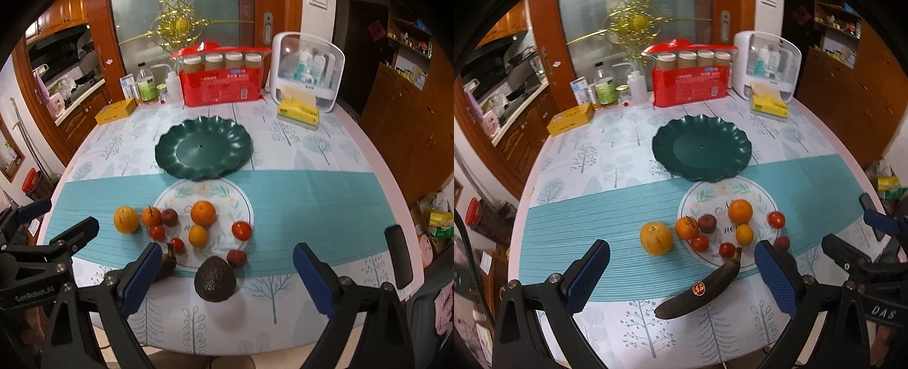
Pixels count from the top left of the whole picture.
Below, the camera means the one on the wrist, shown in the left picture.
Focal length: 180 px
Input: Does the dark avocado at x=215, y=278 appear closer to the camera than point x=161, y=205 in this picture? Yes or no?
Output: Yes.
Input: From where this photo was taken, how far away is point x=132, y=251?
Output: 28.6 centimeters.
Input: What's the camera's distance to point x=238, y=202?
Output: 34.1 centimeters.
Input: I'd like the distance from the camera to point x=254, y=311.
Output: 22.8 centimeters.
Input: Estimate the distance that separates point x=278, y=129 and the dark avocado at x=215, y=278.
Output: 43.8 centimeters.
